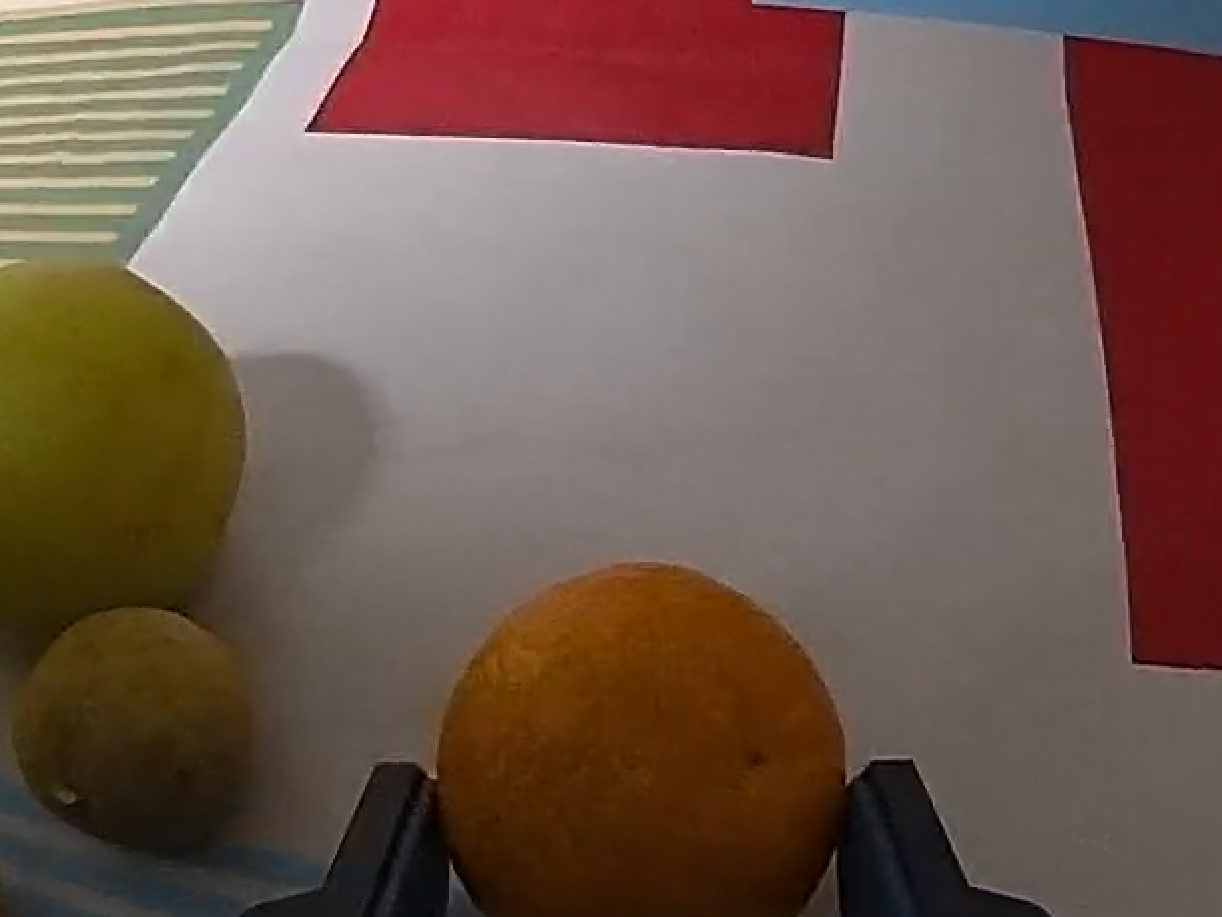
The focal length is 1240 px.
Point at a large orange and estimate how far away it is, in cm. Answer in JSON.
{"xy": [647, 769], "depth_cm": 10.8}
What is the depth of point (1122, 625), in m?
0.152
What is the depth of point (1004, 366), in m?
0.185
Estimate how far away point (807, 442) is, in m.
0.177
